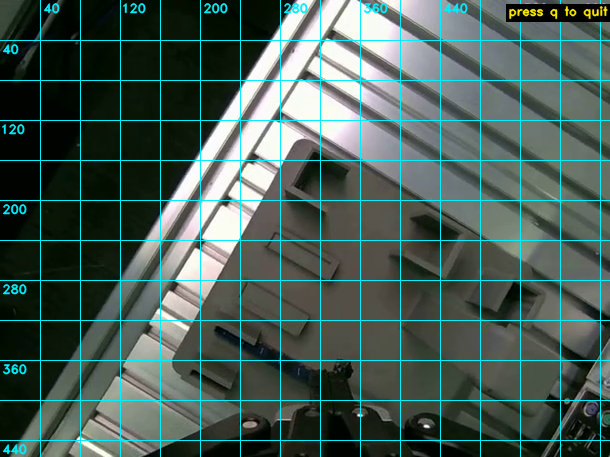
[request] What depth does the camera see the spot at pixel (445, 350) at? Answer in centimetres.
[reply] 20.3 cm
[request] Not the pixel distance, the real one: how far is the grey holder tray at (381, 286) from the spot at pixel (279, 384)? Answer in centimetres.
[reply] 10.9 cm
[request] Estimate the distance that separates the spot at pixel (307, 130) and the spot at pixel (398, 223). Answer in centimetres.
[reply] 10.3 cm
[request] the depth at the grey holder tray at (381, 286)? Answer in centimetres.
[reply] 29.3 cm
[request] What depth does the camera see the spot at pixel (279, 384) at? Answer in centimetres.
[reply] 29.2 cm
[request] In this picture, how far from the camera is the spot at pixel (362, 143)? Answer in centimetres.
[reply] 30.0 cm
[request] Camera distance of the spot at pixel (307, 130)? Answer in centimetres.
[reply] 30.0 cm
